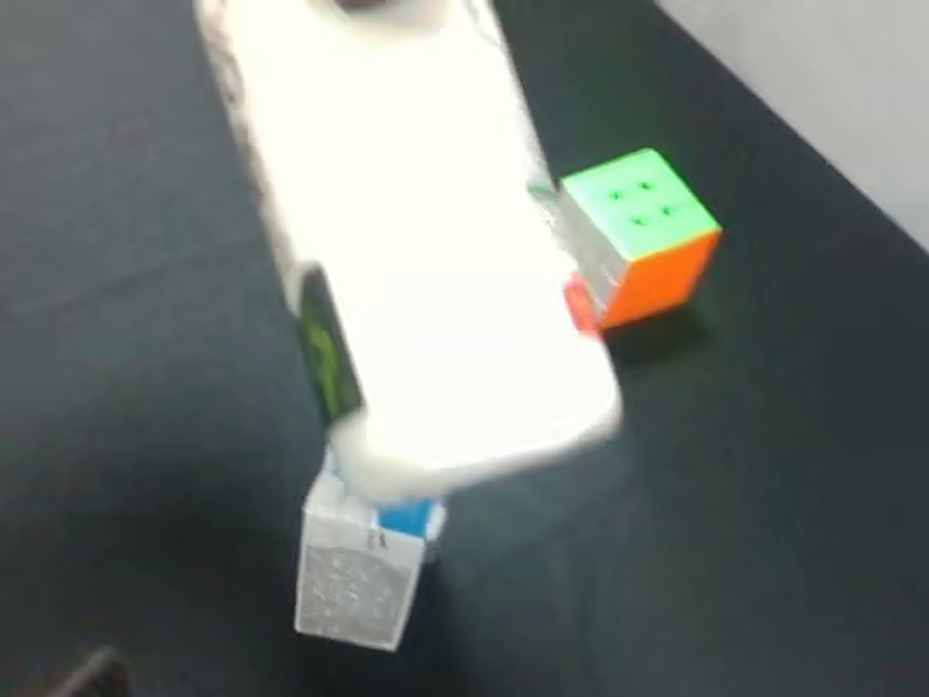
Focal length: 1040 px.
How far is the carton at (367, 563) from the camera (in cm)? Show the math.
Actual span ≈ 4.2 cm
Edges: (302, 537), (417, 583)
Span in pixels = sqrt((417 - 302)^2 + (583 - 537)^2) = 124 px
Depth = focal length * actual span / span in pixels = 1040 * 4.2 / 124 = 35.2 cm
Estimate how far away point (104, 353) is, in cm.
45.9
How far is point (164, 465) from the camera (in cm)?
43.6
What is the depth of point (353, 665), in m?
0.41
